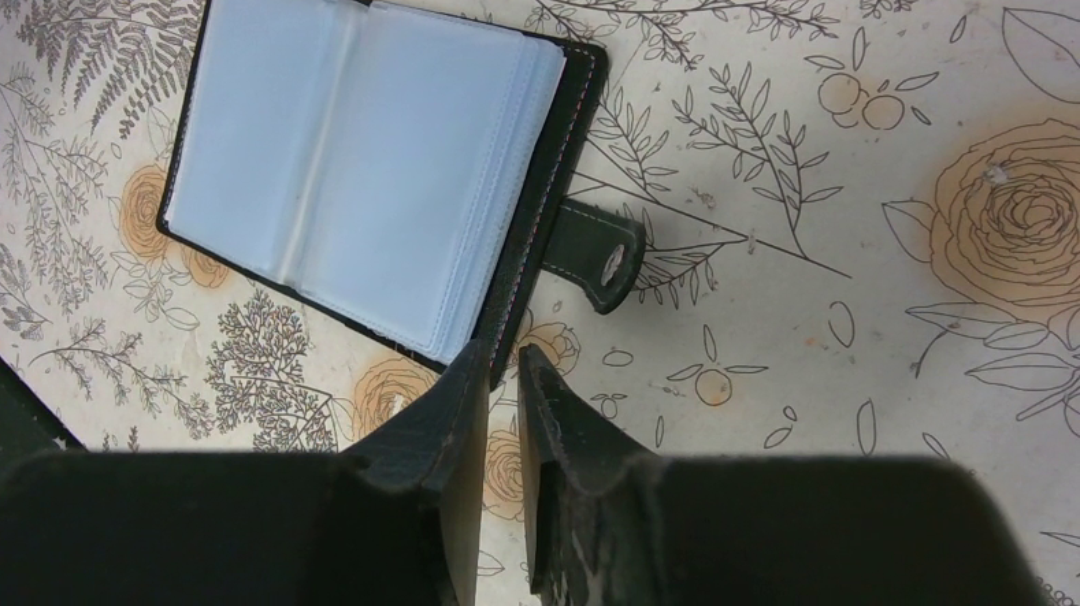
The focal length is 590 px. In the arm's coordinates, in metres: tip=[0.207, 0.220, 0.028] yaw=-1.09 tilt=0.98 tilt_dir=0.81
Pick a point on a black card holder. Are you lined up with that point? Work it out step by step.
Black card holder: at (594, 257)
Going straight down, the gripper lands at: (539, 349)
Error right in the picture ~ 0.018 m
Error up in the picture ~ 0.026 m
Picture right, in the arm's axes = (cos(yaw), sin(yaw)) = (cos(-1.09), sin(-1.09)) = (0.462, -0.887)
Picture up, in the arm's axes = (-sin(yaw), cos(yaw)) = (0.887, 0.462)
Move = error right * picture right + error up * picture up = 0.018 * (0.462, -0.887) + 0.026 * (0.887, 0.462) = (0.031, -0.004) m
Goal = tip + move = (0.207, 0.220) + (0.031, -0.004) = (0.238, 0.216) m
Length of the move = sqrt(0.031**2 + (-0.004)**2) = 0.031 m
Lined up (within 0.02 m)? 0.031 >= 0.02, so no
